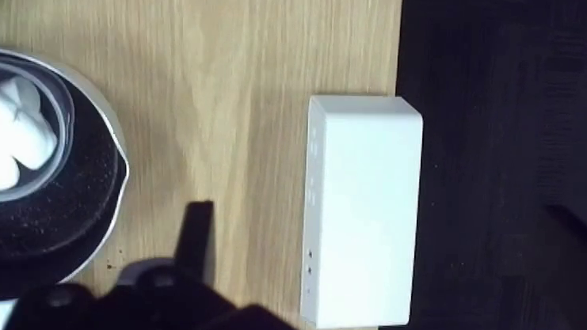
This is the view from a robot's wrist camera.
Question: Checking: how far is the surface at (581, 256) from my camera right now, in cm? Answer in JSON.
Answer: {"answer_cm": 13.8}

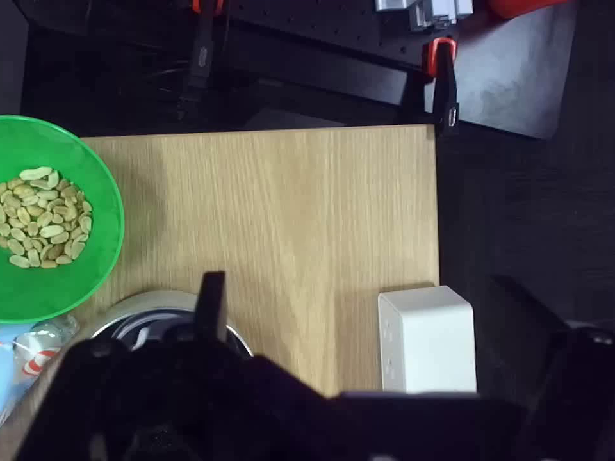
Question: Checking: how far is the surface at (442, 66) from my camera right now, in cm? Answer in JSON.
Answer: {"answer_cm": 51.5}

